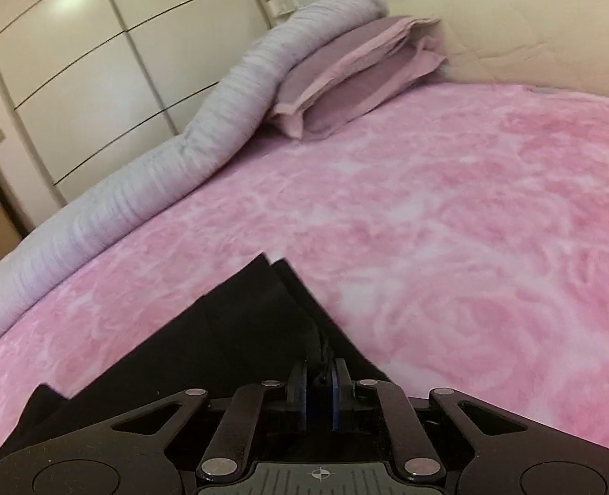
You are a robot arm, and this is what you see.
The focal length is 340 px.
When you look at this photo, can you tell me which of the two, point (x=410, y=356) or point (x=548, y=78), is positioned farther away from the camera that took it? point (x=548, y=78)
When you look at this photo, can you tell me which of the two, point (x=473, y=58) or point (x=169, y=58), is positioned farther away from the camera that took it? point (x=169, y=58)
When you look at this photo, can you tell me which of the two, point (x=576, y=187) or point (x=212, y=328), is positioned farther away from the camera that took it? point (x=576, y=187)
If you measured straight from point (x=169, y=58) to point (x=473, y=58) with a ruler, what would you get in metres? 1.793
What's the camera depth reading for point (x=28, y=332) in metres? 0.565
